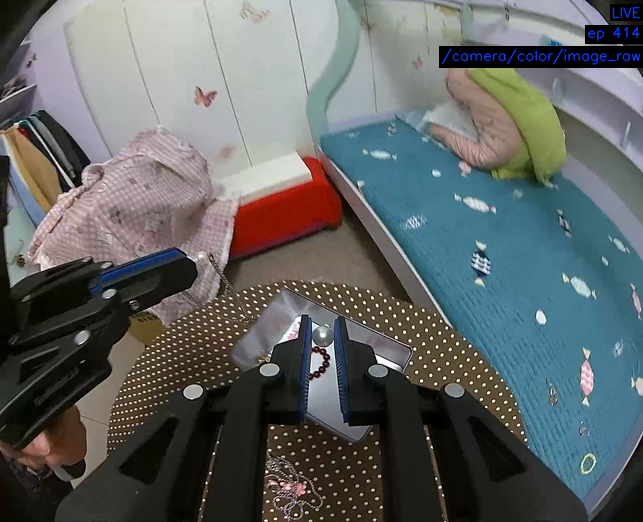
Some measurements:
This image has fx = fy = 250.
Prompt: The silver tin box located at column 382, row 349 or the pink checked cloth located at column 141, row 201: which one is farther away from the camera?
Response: pink checked cloth

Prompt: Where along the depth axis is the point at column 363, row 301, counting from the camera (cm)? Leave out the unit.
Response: 30.1

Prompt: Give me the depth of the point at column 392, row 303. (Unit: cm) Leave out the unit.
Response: 29.1

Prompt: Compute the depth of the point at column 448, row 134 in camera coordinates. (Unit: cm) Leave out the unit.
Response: 97.5

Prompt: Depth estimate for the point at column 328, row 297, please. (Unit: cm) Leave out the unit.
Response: 31.3

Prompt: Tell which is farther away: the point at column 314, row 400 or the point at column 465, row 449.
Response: point at column 314, row 400

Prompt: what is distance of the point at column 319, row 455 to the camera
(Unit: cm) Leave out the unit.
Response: 19.4

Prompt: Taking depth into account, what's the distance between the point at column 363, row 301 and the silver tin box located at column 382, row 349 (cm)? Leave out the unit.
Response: 10.9

